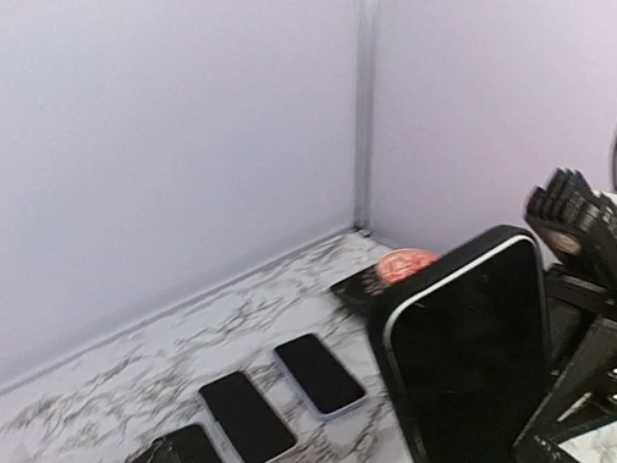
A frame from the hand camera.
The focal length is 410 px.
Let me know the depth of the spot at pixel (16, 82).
I'd estimate 427mm.
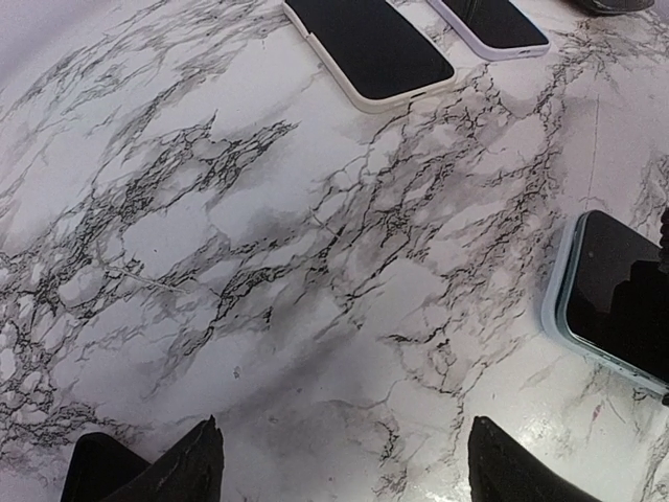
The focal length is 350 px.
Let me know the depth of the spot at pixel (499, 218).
I'd estimate 180mm.
